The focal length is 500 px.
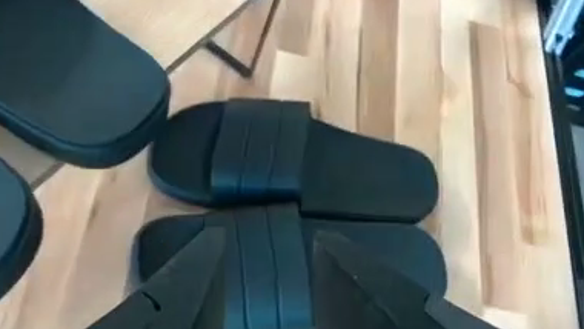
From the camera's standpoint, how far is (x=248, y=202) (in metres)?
0.407

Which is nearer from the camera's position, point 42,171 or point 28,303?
point 42,171

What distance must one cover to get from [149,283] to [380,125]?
17.85 inches

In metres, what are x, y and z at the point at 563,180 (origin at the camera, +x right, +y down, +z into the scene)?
(0.274, 0.017, 0.542)

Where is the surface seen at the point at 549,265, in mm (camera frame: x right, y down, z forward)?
(237, 94, 492)

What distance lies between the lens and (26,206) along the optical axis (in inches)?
8.35

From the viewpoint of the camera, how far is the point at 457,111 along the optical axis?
54.4 centimetres

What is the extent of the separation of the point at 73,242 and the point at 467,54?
462mm

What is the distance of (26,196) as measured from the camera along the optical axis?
8.44 inches

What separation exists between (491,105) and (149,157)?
367mm

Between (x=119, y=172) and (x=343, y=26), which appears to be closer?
(x=119, y=172)

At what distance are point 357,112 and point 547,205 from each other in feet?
0.685

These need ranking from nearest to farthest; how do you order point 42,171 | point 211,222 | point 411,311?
point 411,311 → point 42,171 → point 211,222

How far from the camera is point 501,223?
49.7 centimetres

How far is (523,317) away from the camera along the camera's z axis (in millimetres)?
460

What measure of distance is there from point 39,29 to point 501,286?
428 mm

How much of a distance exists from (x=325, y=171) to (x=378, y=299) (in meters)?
0.359

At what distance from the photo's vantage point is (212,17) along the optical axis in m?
0.336

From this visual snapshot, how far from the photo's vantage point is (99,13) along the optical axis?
308mm

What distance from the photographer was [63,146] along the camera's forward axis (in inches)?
9.07

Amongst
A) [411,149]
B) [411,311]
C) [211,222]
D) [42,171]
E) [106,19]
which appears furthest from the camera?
[411,149]

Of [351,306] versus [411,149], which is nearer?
[351,306]

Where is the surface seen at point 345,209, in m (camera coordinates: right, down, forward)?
(0.042, 0.037, 0.416)
